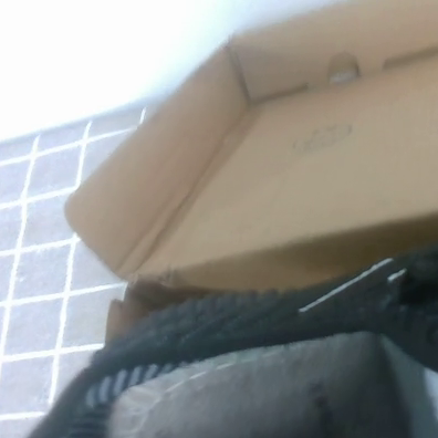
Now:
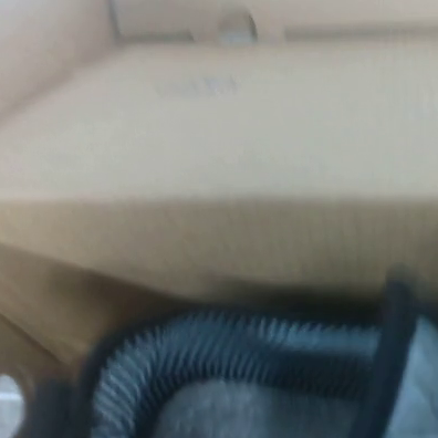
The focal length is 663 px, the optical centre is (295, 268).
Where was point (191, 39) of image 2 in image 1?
[308, 88]
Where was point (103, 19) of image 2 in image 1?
[237, 91]
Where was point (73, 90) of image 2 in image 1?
[231, 160]
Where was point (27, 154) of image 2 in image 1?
[215, 224]
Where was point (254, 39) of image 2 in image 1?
[358, 75]
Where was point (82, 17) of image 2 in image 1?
[222, 96]
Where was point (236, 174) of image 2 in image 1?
[366, 210]
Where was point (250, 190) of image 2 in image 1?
[379, 222]
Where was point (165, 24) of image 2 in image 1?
[285, 82]
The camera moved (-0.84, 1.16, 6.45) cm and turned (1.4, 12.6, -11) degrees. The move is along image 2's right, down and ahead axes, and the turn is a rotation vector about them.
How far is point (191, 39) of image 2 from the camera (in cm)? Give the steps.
Match in image 1: (308, 88)
Lens distortion: small
Corrected for the turn = (308, 88) rotated by (-1.4, -12.6, 11) degrees = (195, 95)
Shift in y = 95 - 39 = 56 px
Pixels from centre = 95 - 268 = -173 px
Depth = (focal length · move down - pixels from centre · move ahead) / shift = (663 · 1.16 - (-173) · 6.45) / 56 = (769.08 - (-1115.85)) / 56 = 1884.93 / 56 = 33.7 cm
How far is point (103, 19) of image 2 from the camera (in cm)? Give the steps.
Match in image 1: (237, 91)
Lens distortion: small
Corrected for the turn = (237, 91) rotated by (-1.4, -12.6, 11) degrees = (122, 79)
Shift in y = 79 - 19 = 60 px
Pixels from centre = 79 - 268 = -189 px
Depth = (focal length · move down - pixels from centre · move ahead) / shift = (663 · 1.16 - (-189) · 6.45) / 60 = (769.08 - (-1219.05)) / 60 = 1988.13 / 60 = 33.1 cm
